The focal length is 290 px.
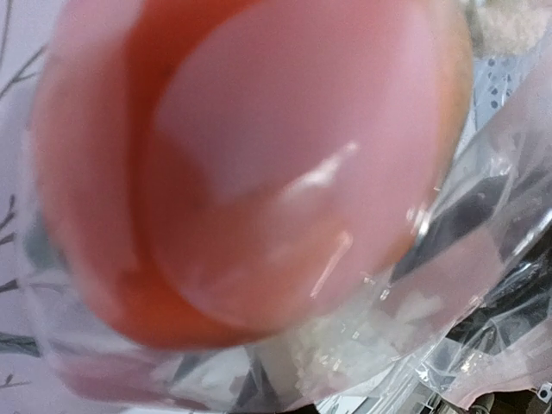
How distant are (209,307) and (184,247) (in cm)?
2.0

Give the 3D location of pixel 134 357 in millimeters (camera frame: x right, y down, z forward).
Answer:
(-40, 44, 70)

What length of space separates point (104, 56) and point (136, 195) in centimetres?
3.3

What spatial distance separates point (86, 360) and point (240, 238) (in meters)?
0.059

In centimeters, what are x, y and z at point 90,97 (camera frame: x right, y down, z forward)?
(-3.9, -2.2, 5.2)

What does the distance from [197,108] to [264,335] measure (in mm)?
74

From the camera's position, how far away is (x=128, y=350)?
6.8 cm

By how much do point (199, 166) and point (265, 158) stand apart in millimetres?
19

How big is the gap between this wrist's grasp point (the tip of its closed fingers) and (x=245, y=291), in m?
0.029

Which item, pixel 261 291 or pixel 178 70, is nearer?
pixel 178 70

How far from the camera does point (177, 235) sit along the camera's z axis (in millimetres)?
70

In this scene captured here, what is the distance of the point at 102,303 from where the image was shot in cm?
6.3

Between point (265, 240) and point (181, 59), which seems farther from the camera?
point (265, 240)

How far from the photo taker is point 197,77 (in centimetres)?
6.5

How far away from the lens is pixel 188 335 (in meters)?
0.076

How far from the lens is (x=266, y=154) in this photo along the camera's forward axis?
0.264 ft

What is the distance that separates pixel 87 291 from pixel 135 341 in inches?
0.76

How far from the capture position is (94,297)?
62 mm

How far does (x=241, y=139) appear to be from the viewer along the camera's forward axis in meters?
0.075

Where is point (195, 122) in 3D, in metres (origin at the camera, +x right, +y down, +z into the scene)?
(-0.019, -0.019, 0.067)

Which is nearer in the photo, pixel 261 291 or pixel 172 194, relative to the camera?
pixel 172 194

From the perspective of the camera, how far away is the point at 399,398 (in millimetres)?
309

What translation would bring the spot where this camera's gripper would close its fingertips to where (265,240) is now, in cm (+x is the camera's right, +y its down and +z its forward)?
(-0.3, -4.2, -0.7)
